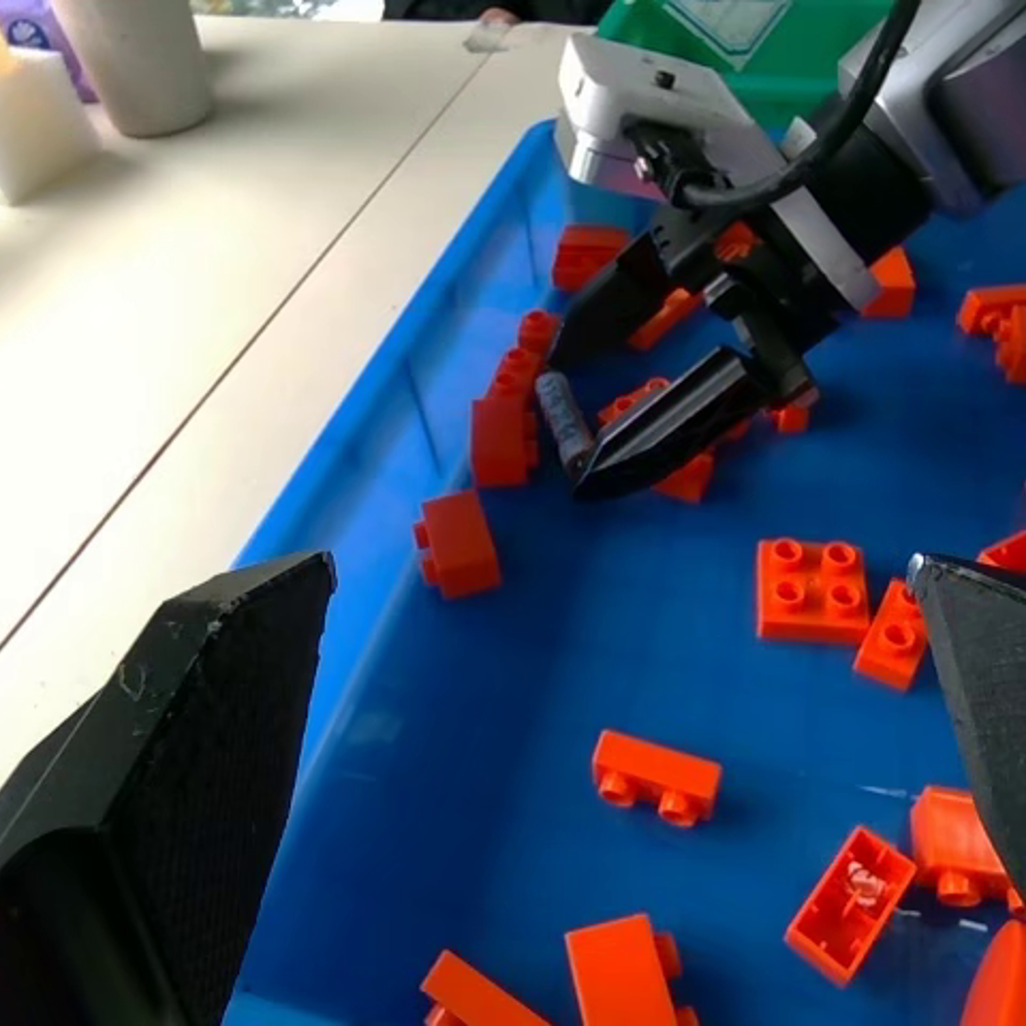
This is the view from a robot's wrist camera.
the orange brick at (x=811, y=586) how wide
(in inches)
1.1 in
